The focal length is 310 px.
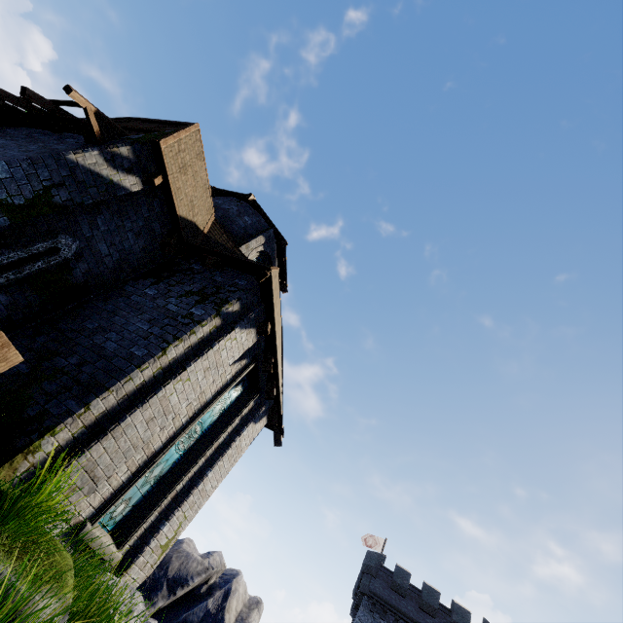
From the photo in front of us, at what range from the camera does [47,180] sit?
5906 mm

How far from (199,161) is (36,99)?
440cm

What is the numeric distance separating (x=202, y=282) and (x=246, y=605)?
405 inches

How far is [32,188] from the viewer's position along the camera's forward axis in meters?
5.76

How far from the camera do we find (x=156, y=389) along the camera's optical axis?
19.6 feet

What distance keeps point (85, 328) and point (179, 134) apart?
18.4 feet

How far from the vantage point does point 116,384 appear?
5.38 metres

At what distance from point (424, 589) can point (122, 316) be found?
34575 millimetres

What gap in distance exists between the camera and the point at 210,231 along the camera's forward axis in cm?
1123

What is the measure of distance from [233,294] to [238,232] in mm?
6409

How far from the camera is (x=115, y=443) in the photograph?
5.47 metres

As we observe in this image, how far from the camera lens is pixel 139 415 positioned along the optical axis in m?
5.76

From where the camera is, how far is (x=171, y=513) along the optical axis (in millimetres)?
7715

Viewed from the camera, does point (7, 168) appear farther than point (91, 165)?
No

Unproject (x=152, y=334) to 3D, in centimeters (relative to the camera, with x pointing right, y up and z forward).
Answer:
(-327, -47, 640)

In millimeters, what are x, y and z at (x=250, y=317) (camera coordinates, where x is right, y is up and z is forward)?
(-1555, -162, 7961)

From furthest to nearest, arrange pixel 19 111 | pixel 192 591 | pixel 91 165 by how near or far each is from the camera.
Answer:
pixel 192 591 > pixel 19 111 > pixel 91 165

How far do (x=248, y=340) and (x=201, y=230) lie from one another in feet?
14.9

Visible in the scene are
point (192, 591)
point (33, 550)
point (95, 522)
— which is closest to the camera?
point (33, 550)

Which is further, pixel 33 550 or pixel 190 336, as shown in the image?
pixel 190 336

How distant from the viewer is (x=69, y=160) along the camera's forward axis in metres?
6.11

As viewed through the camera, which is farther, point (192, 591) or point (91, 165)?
point (192, 591)

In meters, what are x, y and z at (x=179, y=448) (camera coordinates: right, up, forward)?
(-3.27, -3.39, 7.71)
